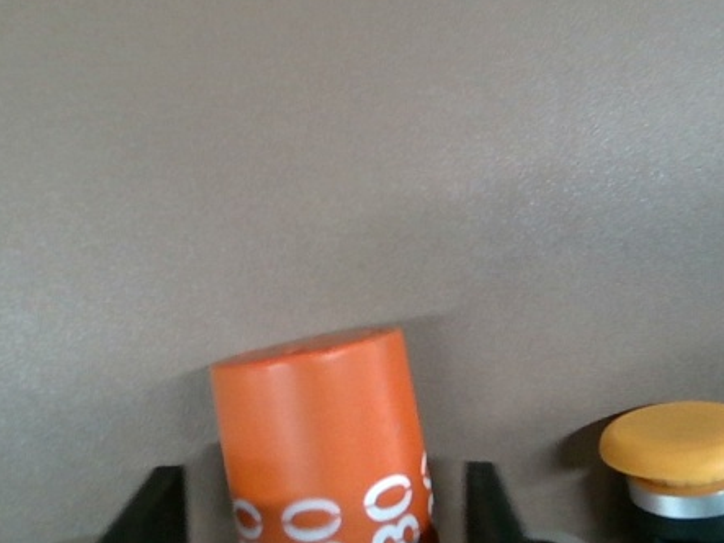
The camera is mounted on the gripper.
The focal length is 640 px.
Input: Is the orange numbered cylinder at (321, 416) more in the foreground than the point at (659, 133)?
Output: Yes
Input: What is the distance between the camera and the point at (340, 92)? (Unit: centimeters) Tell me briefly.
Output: Close to 17cm.
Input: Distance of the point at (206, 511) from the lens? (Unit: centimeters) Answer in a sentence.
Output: It's about 17cm away.
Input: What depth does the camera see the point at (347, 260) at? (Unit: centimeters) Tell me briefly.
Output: Approximately 17cm.
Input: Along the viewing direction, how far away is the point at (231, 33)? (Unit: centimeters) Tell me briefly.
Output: 17cm from the camera.
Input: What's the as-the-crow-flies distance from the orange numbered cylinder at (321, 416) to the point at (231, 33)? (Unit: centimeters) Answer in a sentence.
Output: It comes to 11cm.
